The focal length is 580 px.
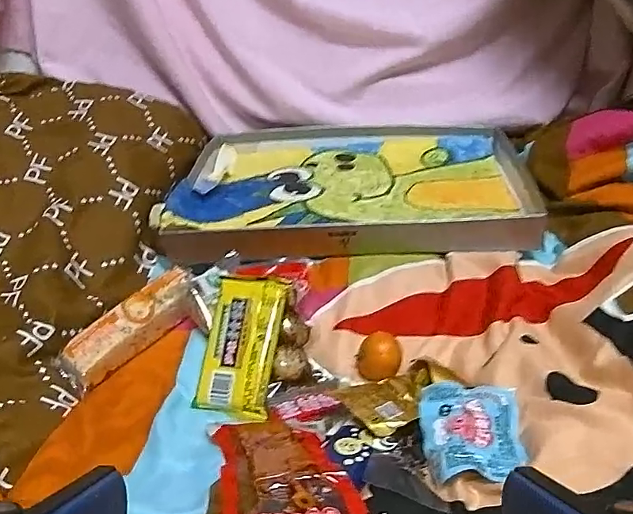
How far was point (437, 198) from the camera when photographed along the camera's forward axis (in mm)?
599

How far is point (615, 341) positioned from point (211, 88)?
565mm

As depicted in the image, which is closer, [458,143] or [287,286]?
[287,286]

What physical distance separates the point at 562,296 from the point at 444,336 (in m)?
0.11

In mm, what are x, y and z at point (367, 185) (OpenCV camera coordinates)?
(55, -78, 634)

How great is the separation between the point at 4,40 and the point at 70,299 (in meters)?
0.55

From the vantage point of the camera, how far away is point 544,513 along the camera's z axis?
0.10m

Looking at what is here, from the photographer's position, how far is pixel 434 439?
334mm

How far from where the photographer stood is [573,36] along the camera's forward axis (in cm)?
70.7

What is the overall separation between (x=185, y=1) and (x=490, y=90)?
40.6 cm

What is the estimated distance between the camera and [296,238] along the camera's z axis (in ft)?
1.67

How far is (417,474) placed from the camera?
1.023 feet

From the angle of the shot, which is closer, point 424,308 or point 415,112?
point 424,308

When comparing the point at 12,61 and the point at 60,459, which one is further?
the point at 12,61

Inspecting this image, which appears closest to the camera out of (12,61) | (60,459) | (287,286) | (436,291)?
(60,459)

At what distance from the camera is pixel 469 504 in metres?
0.29

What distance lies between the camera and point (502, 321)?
44.1 centimetres

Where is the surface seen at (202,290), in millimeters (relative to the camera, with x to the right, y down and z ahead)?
(-88, 25, 447)

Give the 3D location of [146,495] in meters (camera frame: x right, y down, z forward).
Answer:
(-0.099, 0.136, 0.309)

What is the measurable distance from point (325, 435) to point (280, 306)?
0.334ft

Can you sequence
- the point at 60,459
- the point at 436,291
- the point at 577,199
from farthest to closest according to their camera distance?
1. the point at 577,199
2. the point at 436,291
3. the point at 60,459

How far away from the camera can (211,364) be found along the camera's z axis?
0.41 metres

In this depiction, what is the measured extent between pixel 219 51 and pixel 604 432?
623 millimetres
